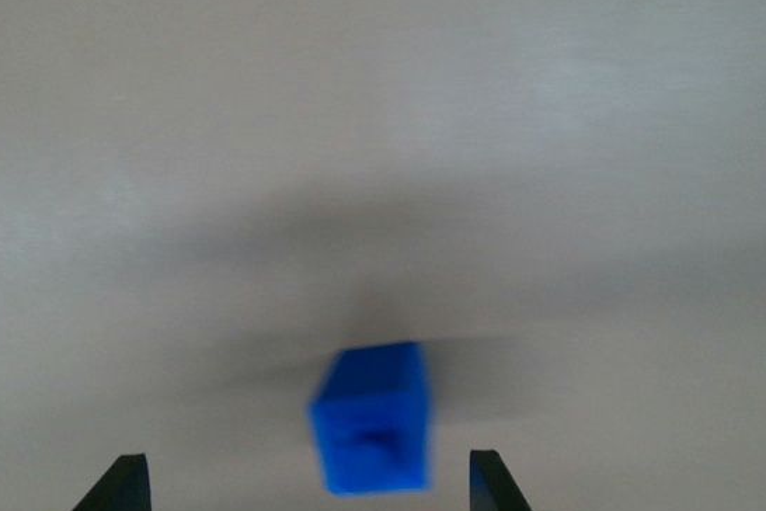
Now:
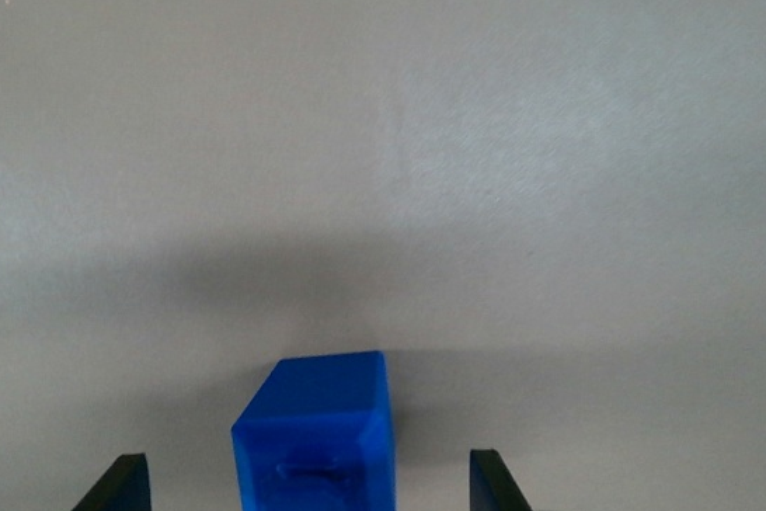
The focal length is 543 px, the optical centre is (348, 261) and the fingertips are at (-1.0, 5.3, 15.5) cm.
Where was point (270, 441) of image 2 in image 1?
[336, 415]
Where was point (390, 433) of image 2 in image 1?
[424, 404]
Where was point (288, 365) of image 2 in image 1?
[346, 357]
